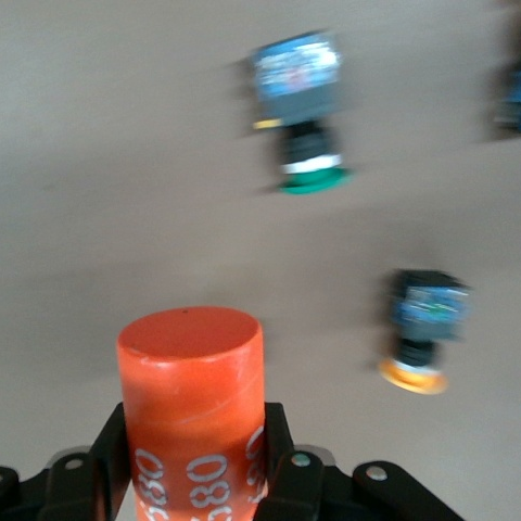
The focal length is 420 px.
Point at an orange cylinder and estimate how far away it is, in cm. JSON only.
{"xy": [191, 363], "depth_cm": 11.7}
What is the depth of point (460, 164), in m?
0.26
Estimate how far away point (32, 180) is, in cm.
24.9
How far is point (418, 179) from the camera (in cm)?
25.8
